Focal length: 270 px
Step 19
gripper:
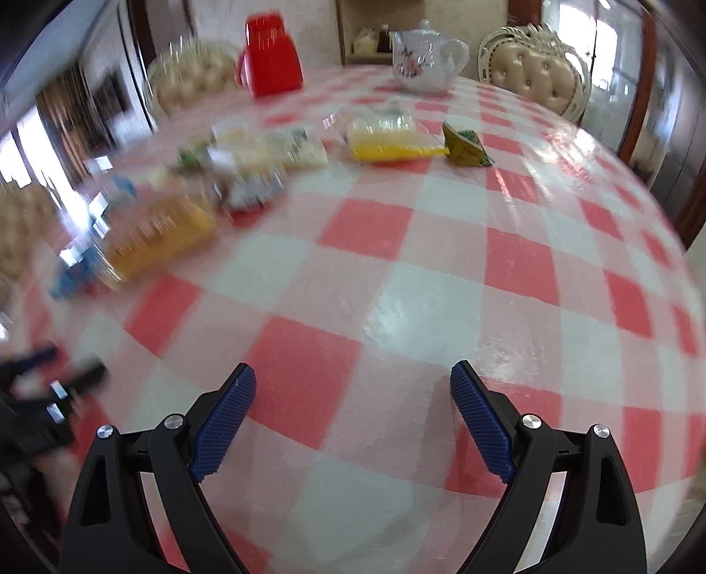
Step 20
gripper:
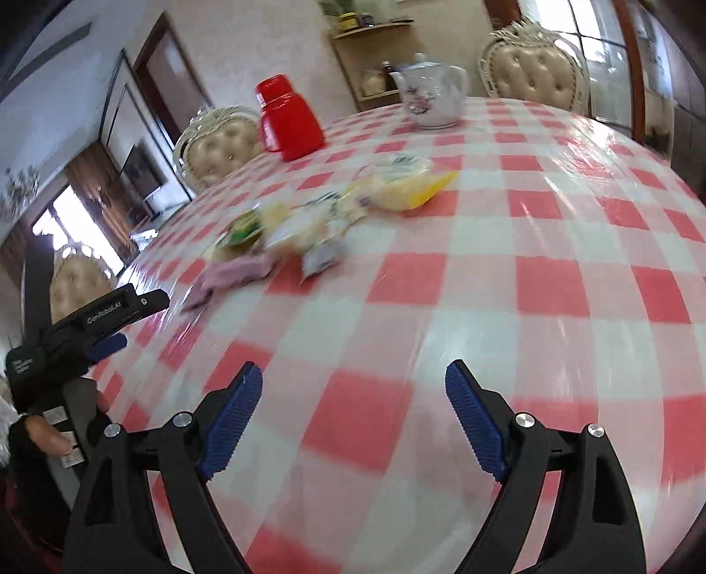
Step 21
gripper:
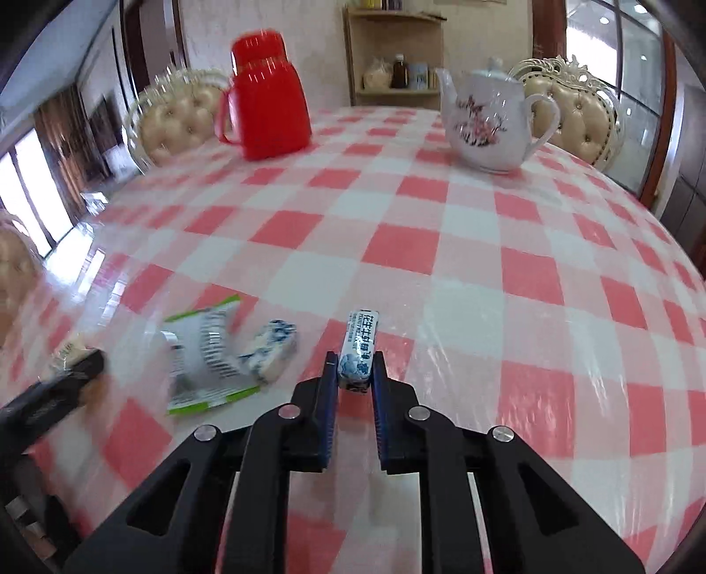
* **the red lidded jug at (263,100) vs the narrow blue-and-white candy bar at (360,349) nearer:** the narrow blue-and-white candy bar
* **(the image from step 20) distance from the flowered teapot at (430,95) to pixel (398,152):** 6.0 inches
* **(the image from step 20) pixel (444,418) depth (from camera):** 5.1 inches
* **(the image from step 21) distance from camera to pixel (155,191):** 15.7 inches
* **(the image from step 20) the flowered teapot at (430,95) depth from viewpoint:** 15.8 inches
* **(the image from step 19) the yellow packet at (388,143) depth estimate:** 8.4 inches
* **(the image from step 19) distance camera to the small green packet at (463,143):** 8.1 inches
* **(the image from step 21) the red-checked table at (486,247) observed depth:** 8.2 inches
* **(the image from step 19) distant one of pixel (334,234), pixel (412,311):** pixel (334,234)
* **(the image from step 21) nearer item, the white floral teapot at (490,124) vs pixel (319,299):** pixel (319,299)
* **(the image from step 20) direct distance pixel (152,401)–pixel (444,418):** 10.6 inches
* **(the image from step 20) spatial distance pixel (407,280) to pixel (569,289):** 4.9 inches
